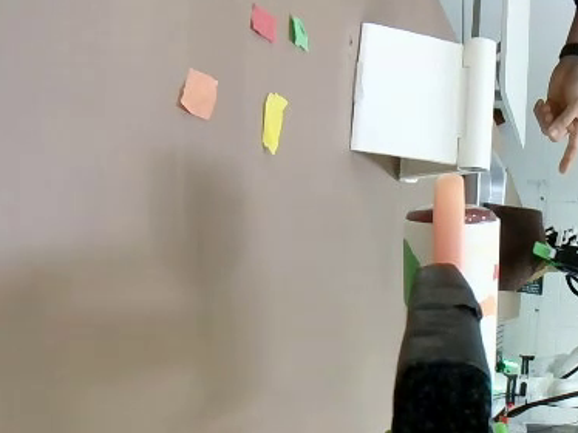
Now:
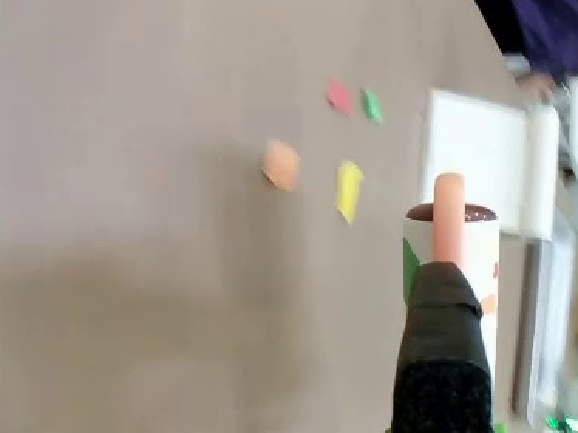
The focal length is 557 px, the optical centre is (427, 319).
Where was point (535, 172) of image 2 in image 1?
[472, 105]
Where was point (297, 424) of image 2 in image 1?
[232, 380]
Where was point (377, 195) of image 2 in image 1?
[306, 129]
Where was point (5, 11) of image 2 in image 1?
out of view
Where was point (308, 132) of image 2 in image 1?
[229, 60]
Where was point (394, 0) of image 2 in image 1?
out of view
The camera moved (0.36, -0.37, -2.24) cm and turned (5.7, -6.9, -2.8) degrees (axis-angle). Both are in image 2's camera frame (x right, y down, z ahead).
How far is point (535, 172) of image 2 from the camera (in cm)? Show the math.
Same point in image 1: (472, 105)
Lens distortion: too large to triangulate
Estimated depth ≈ 44.5 cm
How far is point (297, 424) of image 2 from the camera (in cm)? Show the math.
Same point in image 1: (232, 380)
Lens distortion: too large to triangulate
Estimated depth ≈ 29.7 cm
